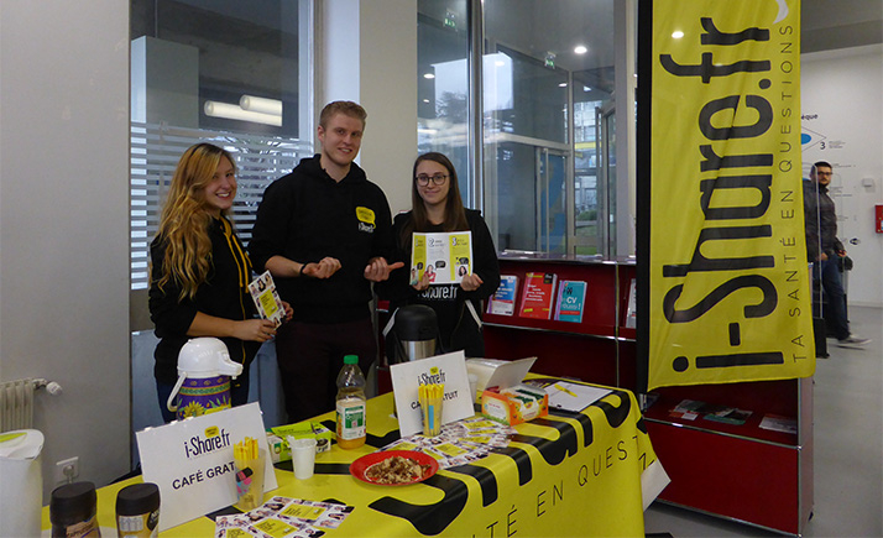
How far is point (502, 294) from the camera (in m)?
3.53
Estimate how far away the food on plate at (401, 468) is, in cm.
136.3
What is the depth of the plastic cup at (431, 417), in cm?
162.8
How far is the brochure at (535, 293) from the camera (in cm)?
341.4
